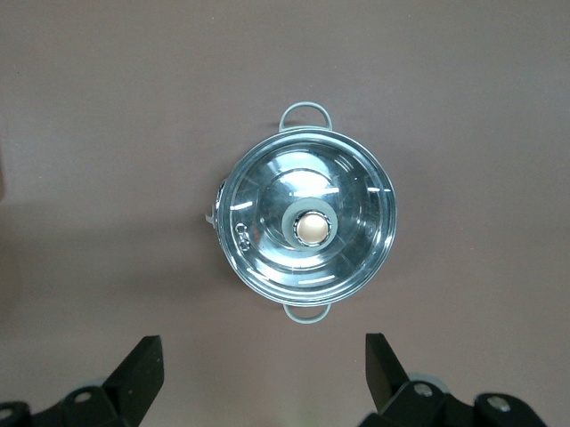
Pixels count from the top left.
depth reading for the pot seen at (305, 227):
40.8 cm
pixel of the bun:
no bun in this image
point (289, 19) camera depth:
54.6 cm
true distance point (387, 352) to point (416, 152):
52.0 cm
